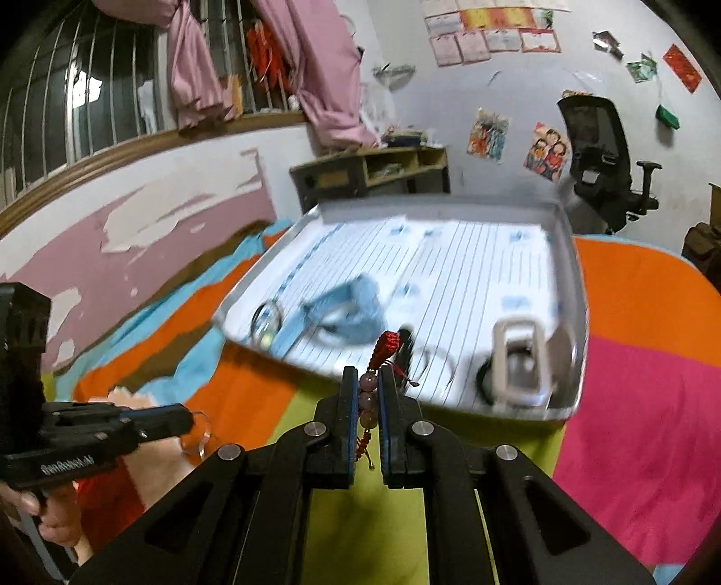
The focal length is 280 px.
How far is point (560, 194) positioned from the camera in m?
1.46

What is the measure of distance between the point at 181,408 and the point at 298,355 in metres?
0.12

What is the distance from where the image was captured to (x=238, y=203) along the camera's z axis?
0.99 metres

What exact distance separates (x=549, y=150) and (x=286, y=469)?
6.945 feet

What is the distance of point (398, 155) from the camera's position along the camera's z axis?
1244mm

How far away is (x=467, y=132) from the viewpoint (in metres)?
1.62

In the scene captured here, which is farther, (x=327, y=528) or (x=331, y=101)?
(x=331, y=101)

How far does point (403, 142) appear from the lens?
1.36 m

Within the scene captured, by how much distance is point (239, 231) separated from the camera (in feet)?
3.29

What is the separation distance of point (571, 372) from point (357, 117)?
4.931 ft

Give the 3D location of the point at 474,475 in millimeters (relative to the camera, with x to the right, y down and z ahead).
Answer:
(31, 48, 62)

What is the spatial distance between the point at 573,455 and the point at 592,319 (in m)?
0.11

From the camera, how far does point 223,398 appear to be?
25.0 cm

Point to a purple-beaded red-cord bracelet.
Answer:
[367,396]

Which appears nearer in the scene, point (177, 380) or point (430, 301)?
point (430, 301)

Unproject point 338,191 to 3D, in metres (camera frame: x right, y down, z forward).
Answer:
(-0.103, -0.479, 1.109)

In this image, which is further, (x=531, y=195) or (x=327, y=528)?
(x=531, y=195)

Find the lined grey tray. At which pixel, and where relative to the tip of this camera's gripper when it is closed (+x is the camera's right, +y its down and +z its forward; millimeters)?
[579, 288], offset (161, -48, 31)

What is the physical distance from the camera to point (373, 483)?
151 mm
